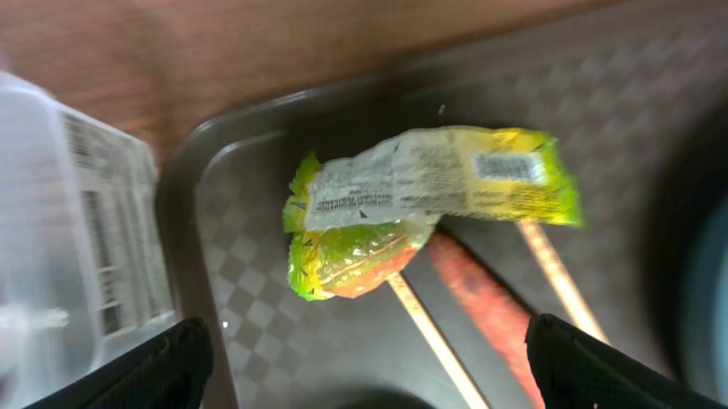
* **planar gripper move to the yellow-green wrapper @ 427,193:** right 26mm, up 8mm
* **forward distance from the jaw tips along the tool axis to the yellow-green wrapper @ 427,193:** 71mm
